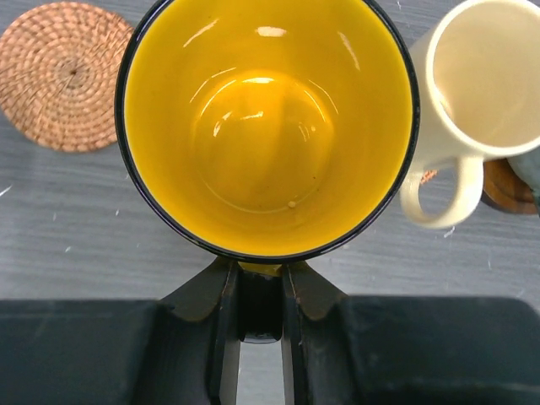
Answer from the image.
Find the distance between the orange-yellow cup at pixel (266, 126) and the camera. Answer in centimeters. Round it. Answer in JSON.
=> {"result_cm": 15}
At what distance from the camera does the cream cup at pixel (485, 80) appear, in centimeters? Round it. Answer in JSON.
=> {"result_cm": 20}
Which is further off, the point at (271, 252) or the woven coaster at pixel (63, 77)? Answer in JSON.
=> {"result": "woven coaster at pixel (63, 77)"}
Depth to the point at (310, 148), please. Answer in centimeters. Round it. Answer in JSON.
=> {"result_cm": 15}
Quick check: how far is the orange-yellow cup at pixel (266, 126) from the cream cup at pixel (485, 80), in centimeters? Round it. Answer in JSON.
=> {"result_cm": 15}
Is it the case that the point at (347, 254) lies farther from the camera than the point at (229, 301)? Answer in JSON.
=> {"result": true}
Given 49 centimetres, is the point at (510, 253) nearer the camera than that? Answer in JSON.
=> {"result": true}
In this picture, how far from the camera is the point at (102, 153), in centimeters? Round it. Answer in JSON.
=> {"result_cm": 24}
